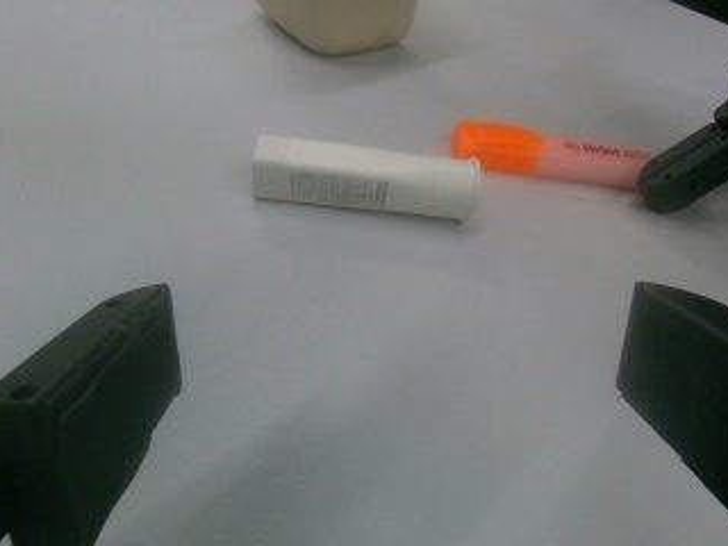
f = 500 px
- The white tube at 308,171 width, in millimetres? Reply in plain English.
- I'd put it at 23 millimeters.
- Find the true width of the orange highlighter at 513,149. Answer in millimetres. Reply in plain English.
- About 19 millimeters, judging by the image.
- How far away does the cream plastic holder at 342,28 sit from the point where this was shot, in millimetres? Reply in plain English.
- Approximately 275 millimeters.
- how big is the white tube at 308,171 lengthwise
Answer in millimetres. Reply in plain English.
- It's 88 millimeters long.
- Length of the orange highlighter at 513,149 (longest side), in millimetres? Reply in plain English.
- It comes to about 95 millimeters.
- Which is nearer to the camera, would you say: the white tube at 308,171 or the orange highlighter at 513,149? Reply in plain English.
- The white tube is closest.
